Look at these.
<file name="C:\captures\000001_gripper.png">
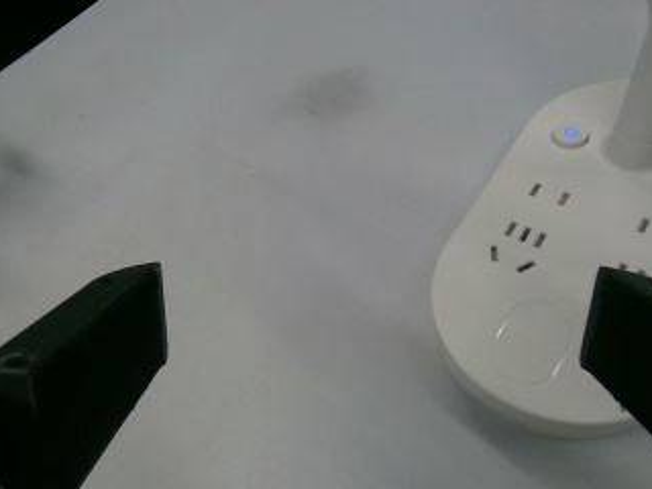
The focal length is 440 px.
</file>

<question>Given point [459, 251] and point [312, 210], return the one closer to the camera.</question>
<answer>Point [459, 251]</answer>
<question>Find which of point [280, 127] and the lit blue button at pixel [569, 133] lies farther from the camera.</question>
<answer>Point [280, 127]</answer>
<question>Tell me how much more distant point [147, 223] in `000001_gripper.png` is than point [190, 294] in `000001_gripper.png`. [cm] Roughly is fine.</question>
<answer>4 cm</answer>
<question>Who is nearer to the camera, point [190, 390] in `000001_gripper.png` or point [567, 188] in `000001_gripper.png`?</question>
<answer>Point [567, 188] in `000001_gripper.png`</answer>
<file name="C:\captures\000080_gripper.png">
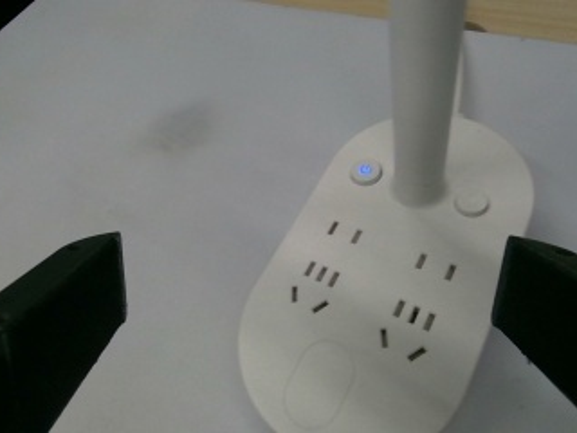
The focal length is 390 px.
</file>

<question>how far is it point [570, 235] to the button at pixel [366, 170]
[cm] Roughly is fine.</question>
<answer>10 cm</answer>
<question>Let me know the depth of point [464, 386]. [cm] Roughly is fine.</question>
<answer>15 cm</answer>
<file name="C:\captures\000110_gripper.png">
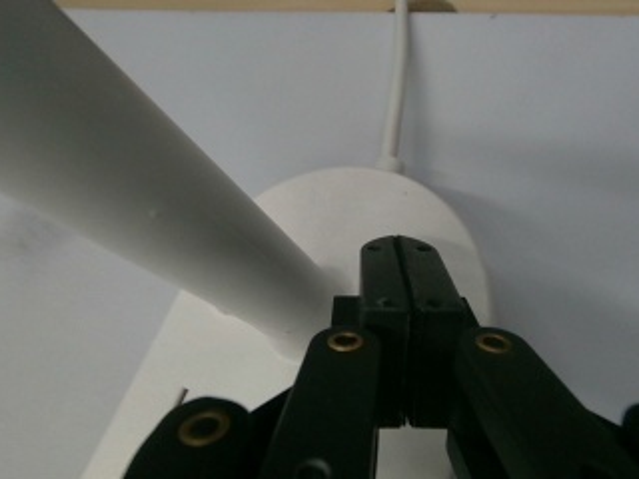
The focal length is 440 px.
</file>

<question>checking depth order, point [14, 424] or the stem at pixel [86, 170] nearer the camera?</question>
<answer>The stem at pixel [86, 170]</answer>
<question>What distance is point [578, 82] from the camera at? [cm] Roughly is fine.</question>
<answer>15 cm</answer>
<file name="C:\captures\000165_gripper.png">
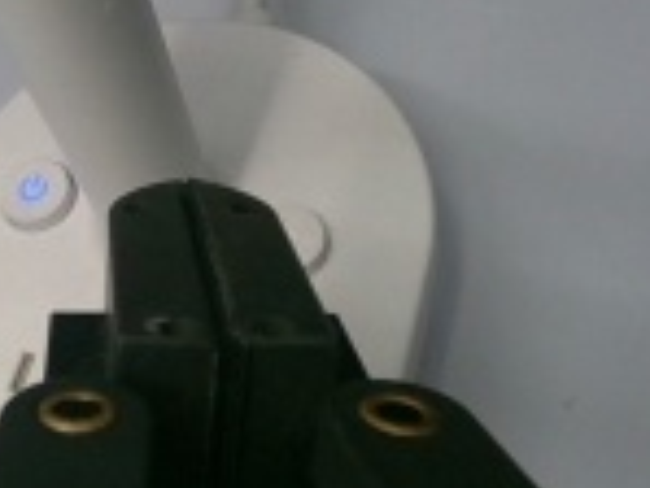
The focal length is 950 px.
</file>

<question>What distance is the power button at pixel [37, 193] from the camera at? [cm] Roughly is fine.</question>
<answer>18 cm</answer>
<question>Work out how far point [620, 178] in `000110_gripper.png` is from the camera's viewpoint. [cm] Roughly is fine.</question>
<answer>13 cm</answer>
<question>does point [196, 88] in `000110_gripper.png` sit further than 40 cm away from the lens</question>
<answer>No</answer>
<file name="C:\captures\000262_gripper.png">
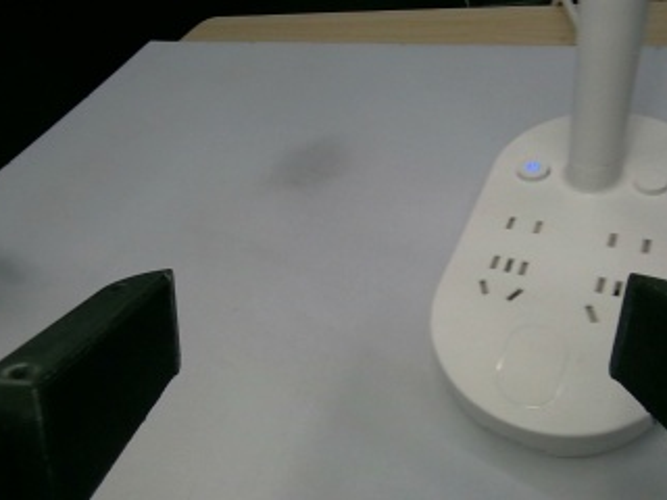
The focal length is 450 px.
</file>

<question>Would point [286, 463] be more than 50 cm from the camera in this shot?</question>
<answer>No</answer>
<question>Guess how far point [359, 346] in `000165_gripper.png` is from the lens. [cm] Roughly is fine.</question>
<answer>17 cm</answer>
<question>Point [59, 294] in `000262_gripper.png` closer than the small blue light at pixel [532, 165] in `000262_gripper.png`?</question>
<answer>No</answer>
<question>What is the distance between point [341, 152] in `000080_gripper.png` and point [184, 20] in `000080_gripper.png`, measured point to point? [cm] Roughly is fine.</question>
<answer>28 cm</answer>
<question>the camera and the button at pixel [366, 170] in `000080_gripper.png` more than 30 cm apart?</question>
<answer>No</answer>
